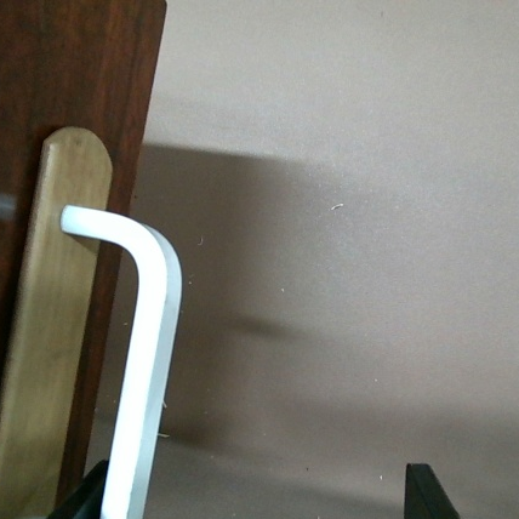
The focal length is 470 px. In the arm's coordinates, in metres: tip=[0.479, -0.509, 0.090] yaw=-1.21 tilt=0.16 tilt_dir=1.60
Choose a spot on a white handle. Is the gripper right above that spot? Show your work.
White handle: at (158, 300)
Going straight down, the gripper lands at: (307, 398)
Error right in the image ≈ -0.014 m
Error up in the image ≈ 0.064 m
Image right, in the arm's axes = (cos(yaw), sin(yaw)) = (cos(-1.21), sin(-1.21)) = (0.353, -0.936)
Image up, in the arm's axes = (-sin(yaw), cos(yaw)) = (0.936, 0.353)
Move = error right × image right + error up × image up = -0.014 × (0.353, -0.936) + 0.064 × (0.936, 0.353) = (0.055, 0.036) m
Goal = tip + move = (0.479, -0.509) + (0.055, 0.036) = (0.534, -0.473) m
Length of the move = √(0.055² + 0.036²) = 0.066 m
Lined up (within 0.02 m)? 0.066 ≥ 0.02, so no
